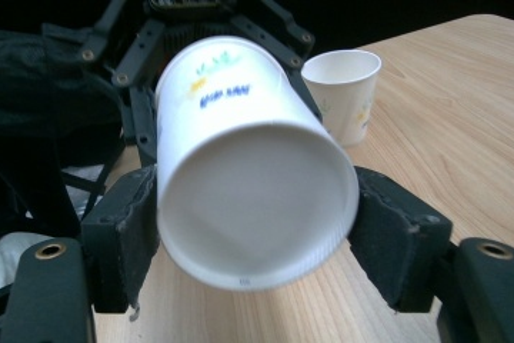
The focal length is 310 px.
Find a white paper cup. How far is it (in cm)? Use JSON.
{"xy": [257, 182], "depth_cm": 9.0}
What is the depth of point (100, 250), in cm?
6.8
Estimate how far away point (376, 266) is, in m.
0.08
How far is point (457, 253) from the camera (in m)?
0.06
